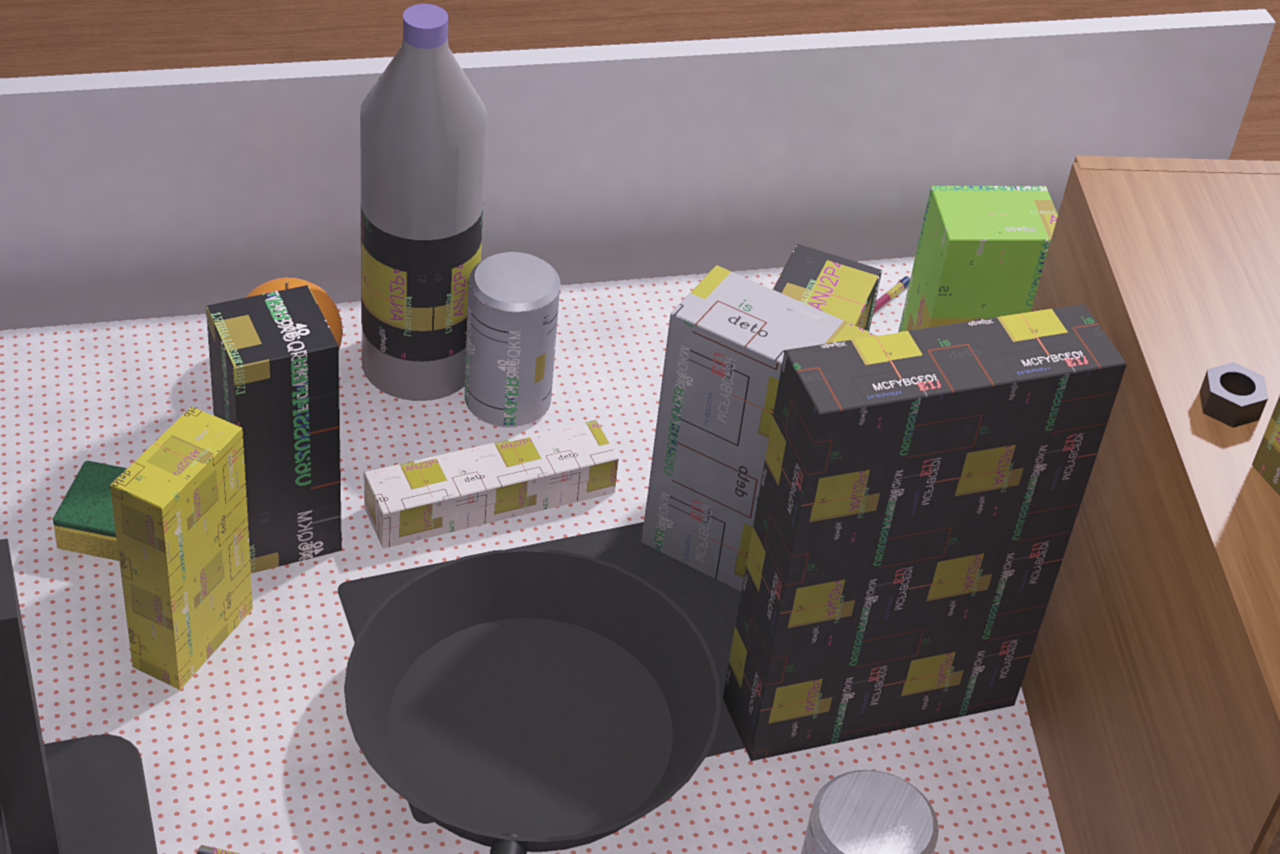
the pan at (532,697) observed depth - 1.38 m
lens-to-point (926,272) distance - 1.58 m
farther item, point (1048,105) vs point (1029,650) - Point (1048,105)
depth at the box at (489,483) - 1.48 m
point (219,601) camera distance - 1.37 m
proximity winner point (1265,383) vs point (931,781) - Point (1265,383)
